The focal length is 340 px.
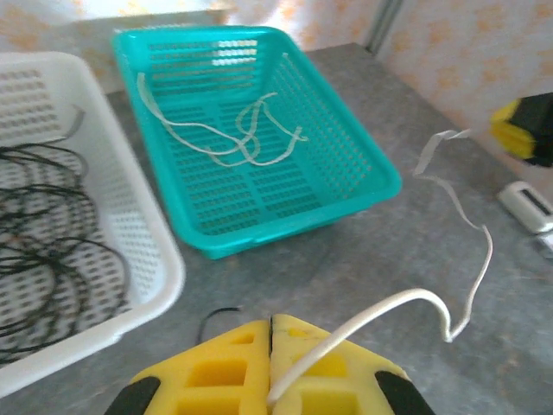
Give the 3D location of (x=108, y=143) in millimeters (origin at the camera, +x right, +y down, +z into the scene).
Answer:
(-169, -66, 348)

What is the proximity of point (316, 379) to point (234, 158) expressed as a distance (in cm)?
45.1

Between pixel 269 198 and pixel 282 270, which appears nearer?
pixel 282 270

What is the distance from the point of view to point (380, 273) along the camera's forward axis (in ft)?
1.445

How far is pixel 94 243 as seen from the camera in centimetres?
36.8

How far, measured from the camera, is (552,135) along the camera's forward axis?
14.93 inches

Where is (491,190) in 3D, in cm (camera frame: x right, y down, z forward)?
(38.2, -3.1, 58.7)

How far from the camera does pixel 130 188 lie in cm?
32.1

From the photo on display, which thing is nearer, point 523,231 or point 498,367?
point 498,367

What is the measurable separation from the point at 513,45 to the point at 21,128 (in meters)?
0.801

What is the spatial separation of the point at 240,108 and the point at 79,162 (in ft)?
0.848

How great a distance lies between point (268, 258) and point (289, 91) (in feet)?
0.893

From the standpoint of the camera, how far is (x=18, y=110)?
404 millimetres

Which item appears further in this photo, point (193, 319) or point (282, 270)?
point (282, 270)

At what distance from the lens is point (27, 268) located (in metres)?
0.338

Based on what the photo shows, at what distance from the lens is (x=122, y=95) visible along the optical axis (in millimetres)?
531

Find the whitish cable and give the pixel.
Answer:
(389, 301)

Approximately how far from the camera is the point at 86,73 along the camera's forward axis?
386 mm
